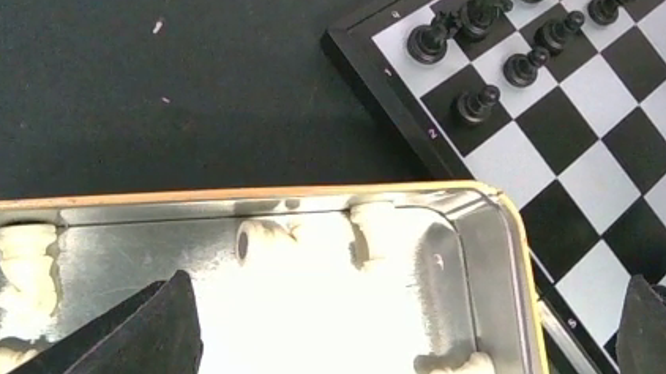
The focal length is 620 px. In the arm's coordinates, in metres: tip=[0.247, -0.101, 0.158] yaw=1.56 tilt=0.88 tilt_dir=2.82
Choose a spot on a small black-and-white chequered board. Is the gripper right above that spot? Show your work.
Small black-and-white chequered board: at (649, 161)
Spot straight below the gripper: (273, 334)
Offset right in the picture ≈ 0.166 m
Offset up in the picture ≈ 0.079 m
Picture right, in the arm's axes = (cos(yaw), sin(yaw)) = (cos(1.56), sin(1.56)) = (0.011, 1.000)
Picture up, in the arm's axes = (-sin(yaw), cos(yaw)) = (-1.000, 0.011)
Move = offset right * picture right + offset up * picture up = 0.166 * (0.011, 1.000) + 0.079 * (-1.000, 0.011) = (-0.077, 0.167) m
Goal = tip + move = (0.247, -0.101) + (-0.077, 0.167) = (0.170, 0.066) m
Distance to move = sqrt((-0.077)^2 + 0.167^2) = 0.184 m
Lined up (within 0.02 m)? 0.184 >= 0.02, so no
